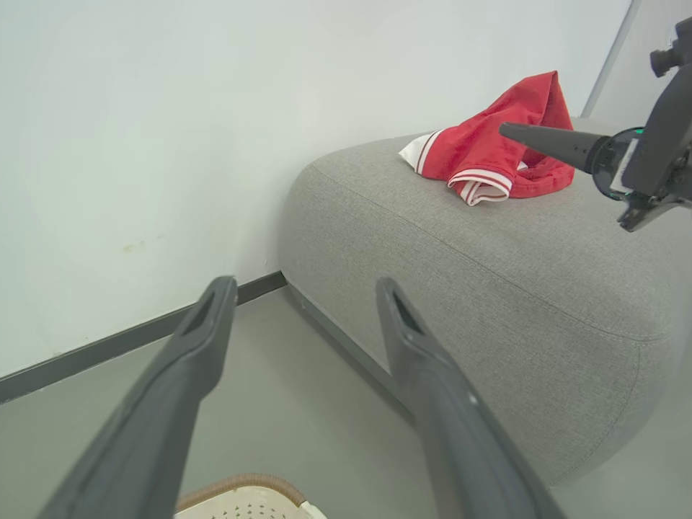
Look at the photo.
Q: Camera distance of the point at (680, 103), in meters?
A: 0.224
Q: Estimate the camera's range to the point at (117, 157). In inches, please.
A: 17.6
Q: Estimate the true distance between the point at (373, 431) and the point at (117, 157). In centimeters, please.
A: 56.9
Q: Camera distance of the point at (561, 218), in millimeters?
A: 471
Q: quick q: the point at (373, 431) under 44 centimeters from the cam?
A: no
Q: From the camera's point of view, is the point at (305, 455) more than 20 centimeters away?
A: yes
